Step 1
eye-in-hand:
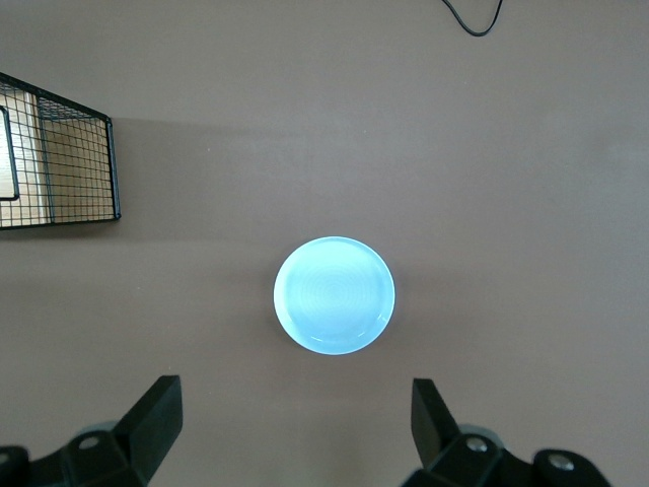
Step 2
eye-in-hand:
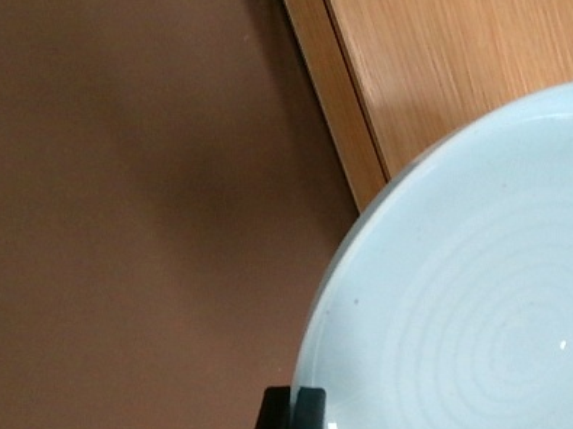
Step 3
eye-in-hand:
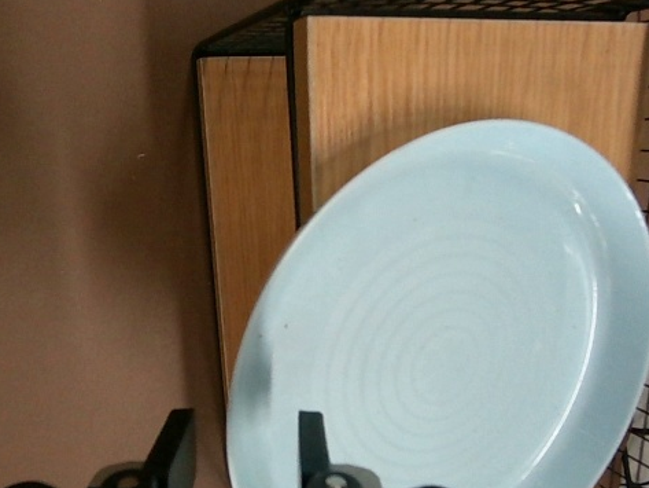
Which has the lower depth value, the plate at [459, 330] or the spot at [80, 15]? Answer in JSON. {"estimate": "plate at [459, 330]"}
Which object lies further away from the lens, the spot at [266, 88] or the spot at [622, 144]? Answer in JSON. {"estimate": "spot at [266, 88]"}
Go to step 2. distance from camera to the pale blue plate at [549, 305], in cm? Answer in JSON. {"estimate_cm": 17.6}
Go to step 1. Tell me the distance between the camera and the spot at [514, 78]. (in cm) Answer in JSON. {"estimate_cm": 57.4}
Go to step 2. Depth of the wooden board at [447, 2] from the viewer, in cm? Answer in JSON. {"estimate_cm": 28.3}
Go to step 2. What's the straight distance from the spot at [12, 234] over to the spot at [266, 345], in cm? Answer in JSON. {"estimate_cm": 21.4}
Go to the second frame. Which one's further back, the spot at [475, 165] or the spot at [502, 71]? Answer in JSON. {"estimate": "spot at [502, 71]"}
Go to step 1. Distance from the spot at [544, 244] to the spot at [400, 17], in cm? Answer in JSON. {"estimate_cm": 40.4}
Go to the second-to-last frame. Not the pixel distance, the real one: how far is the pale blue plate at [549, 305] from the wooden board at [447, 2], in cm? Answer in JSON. {"estimate_cm": 17.6}
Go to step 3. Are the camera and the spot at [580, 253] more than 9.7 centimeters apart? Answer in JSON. {"estimate": true}
